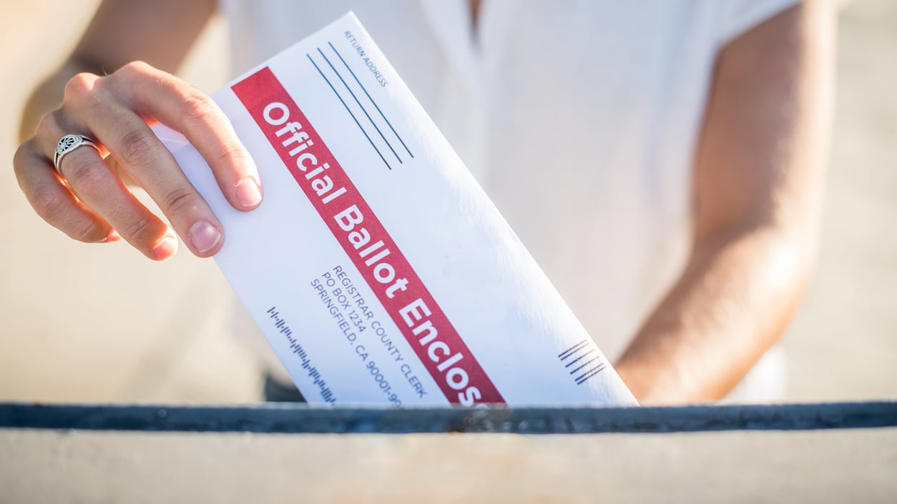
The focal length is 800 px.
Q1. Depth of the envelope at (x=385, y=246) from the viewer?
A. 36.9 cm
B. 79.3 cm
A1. A

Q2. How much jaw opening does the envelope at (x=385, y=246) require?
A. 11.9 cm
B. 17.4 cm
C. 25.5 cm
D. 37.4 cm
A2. A

